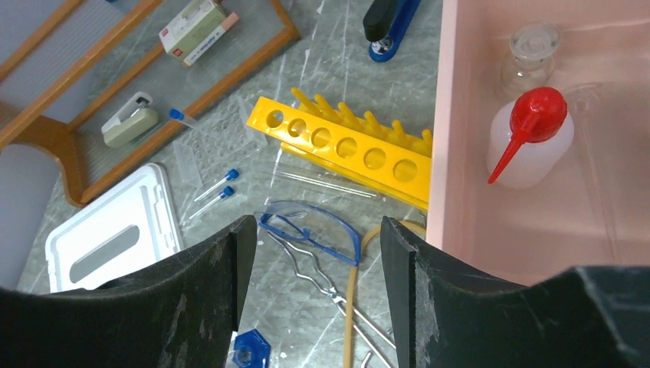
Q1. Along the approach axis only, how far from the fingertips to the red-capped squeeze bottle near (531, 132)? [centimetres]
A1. It's 9.4 centimetres.

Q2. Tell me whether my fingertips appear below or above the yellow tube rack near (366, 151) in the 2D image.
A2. The fingertips appear below the yellow tube rack near (366, 151) in the 2D image.

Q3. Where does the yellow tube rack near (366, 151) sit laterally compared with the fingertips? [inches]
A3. I'd say 1.6 inches to the right.

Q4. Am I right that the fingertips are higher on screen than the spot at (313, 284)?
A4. Yes.

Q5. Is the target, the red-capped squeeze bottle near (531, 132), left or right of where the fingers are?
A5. Right, I think.

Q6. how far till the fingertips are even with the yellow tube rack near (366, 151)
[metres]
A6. Looks like 0.150 metres.

